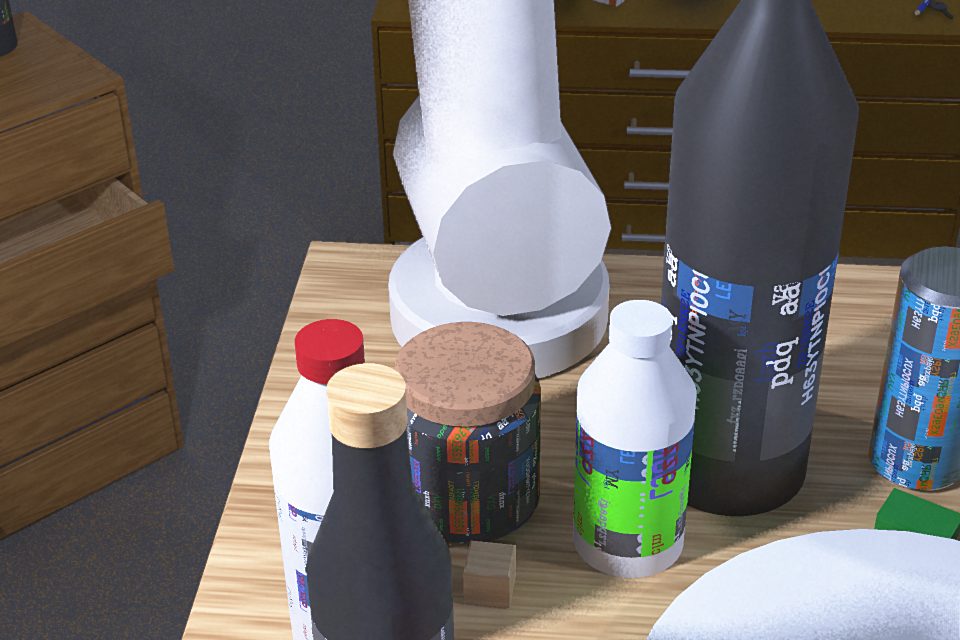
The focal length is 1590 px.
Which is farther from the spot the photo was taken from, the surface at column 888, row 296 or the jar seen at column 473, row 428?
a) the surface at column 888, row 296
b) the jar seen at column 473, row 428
a) the surface at column 888, row 296
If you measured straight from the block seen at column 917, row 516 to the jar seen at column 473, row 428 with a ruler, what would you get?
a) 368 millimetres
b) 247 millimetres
b) 247 millimetres
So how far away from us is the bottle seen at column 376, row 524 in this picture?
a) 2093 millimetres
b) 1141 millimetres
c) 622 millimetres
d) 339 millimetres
c) 622 millimetres
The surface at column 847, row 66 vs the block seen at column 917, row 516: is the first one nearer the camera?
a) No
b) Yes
a) No
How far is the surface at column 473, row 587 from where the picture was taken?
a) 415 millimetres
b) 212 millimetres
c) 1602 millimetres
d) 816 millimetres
d) 816 millimetres
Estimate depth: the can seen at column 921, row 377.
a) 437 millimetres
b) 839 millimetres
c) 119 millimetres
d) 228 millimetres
b) 839 millimetres
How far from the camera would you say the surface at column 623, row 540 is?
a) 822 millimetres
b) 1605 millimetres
a) 822 millimetres
